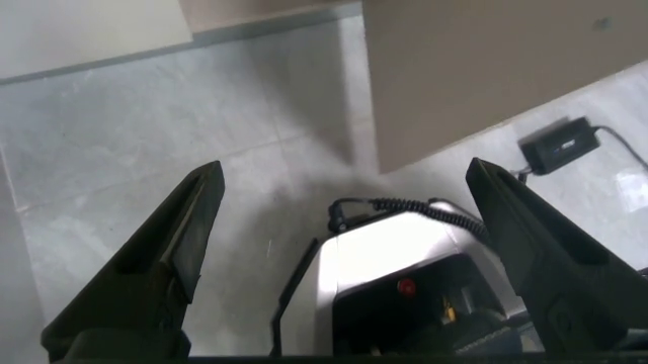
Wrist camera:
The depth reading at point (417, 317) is 0.547 m.
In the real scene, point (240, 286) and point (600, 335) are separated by 0.732 m, point to point.
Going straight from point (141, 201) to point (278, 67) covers 0.449 m.
